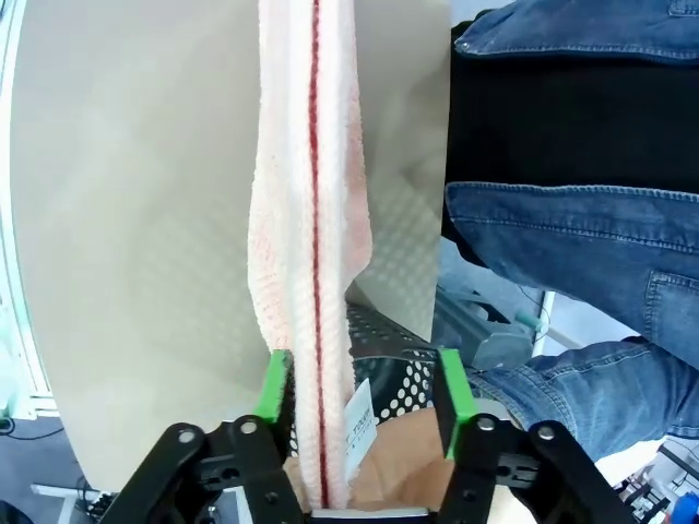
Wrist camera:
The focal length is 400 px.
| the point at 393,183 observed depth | 20.6 inches |
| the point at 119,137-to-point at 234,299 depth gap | 3.9 inches |
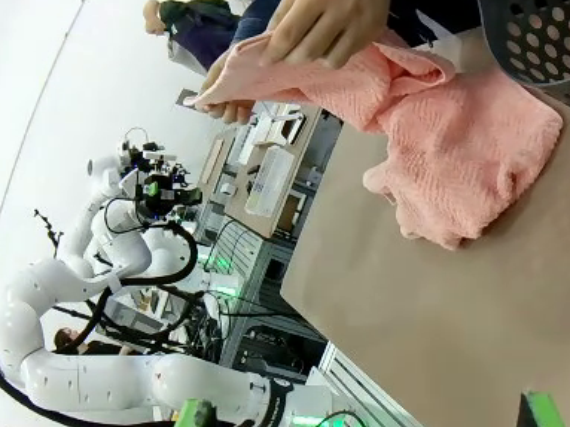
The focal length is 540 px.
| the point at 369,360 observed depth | 30.7 inches |
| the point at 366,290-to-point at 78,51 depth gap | 121.6 inches |
